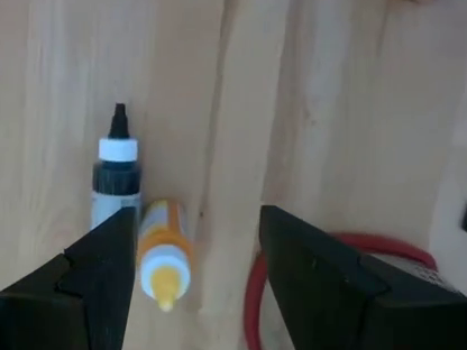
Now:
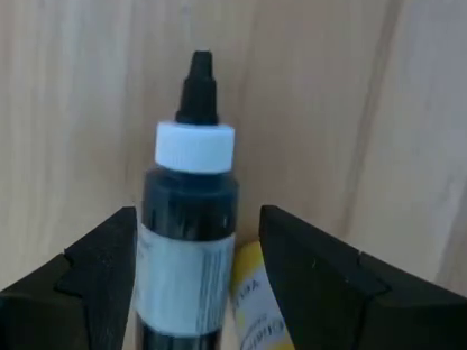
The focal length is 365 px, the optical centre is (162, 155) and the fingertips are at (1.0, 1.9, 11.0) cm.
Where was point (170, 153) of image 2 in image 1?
[106, 152]
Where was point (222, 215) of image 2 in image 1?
[133, 182]
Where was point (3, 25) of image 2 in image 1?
[21, 88]
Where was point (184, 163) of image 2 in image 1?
[113, 157]
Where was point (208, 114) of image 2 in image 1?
[124, 133]
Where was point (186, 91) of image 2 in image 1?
[113, 122]
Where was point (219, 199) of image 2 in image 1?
[131, 174]
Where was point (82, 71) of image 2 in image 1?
[62, 111]
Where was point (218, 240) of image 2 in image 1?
[131, 195]
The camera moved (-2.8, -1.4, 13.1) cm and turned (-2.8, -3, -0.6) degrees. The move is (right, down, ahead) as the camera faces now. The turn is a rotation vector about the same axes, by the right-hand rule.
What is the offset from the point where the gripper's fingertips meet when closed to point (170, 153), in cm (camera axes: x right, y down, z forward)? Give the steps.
Same point in image 1: (106, 152)
Lens distortion: small
With the camera's turn undone = (106, 152) rotated by (2.8, 3, 0.6) degrees = (125, 134)
Parallax in x = 125 - 170 = -45 px
Pixels from centre = 125 - 162 = -37 px
Depth = (focal length * move right - pixels from centre * move ahead) / parallax = (365 * (-2.8) - (-37) * 13.1) / (-45) = (-1022 - (-484.7)) / (-45) = -537.3 / (-45) = 11.9 cm
Right of the camera = (x - centre x) * depth / focal length = (170 - 162) * 11.9 / 365 = 0.3 cm
Down from the camera = (y - centre y) * depth / focal length = (153 - 155) * 11.9 / 365 = -0.1 cm
From the fingertips = (right, down, depth) - fingertips = (0.3, -0.1, 11.9) - (1.0, 1.9, 11.0) = (-0.7, -2.0, 0.9) cm
Is that point where the fingertips would close? no
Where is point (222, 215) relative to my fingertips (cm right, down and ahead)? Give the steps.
Same point in image 1: (133, 182)
Lens distortion: small
With the camera's turn undone = (133, 182) rotated by (2.8, 3, 0.6) degrees = (152, 164)
Parallax in x = 152 - 222 = -70 px
Pixels from centre = 152 - 162 = -10 px
Depth = (focal length * move right - pixels from centre * move ahead) / parallax = (365 * (-2.8) - (-10) * 13.1) / (-70) = (-1022 - (-131)) / (-70) = -891 / (-70) = 12.7 cm
Right of the camera = (x - centre x) * depth / focal length = (222 - 162) * 12.7 / 365 = 2.1 cm
Down from the camera = (y - centre y) * depth / focal length = (215 - 155) * 12.7 / 365 = 2.1 cm
From the fingertips = (right, down, depth) - fingertips = (2.1, 2.1, 12.7) - (1.0, 1.9, 11.0) = (1.1, 0.2, 1.7) cm
Is that point where the fingertips would close? no
